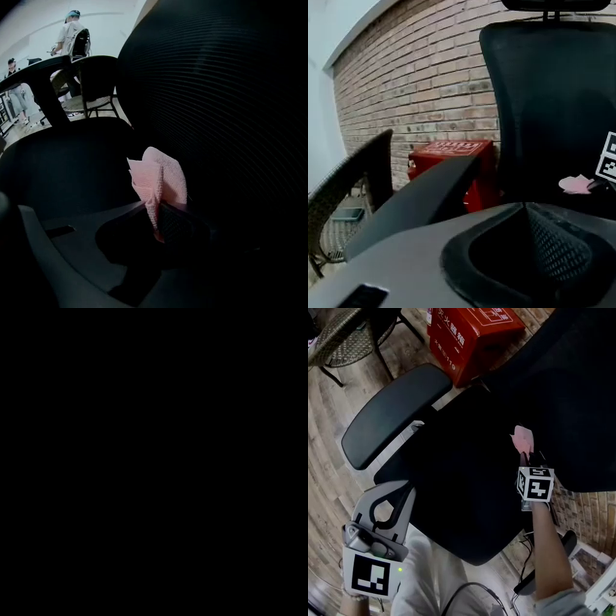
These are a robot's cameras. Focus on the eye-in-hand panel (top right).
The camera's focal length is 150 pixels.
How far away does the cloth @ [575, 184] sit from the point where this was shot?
344mm
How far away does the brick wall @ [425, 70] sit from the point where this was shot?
753mm
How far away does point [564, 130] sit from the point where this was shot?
333mm
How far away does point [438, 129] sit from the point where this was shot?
840mm
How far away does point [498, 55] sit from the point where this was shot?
378mm
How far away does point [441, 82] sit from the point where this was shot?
724mm
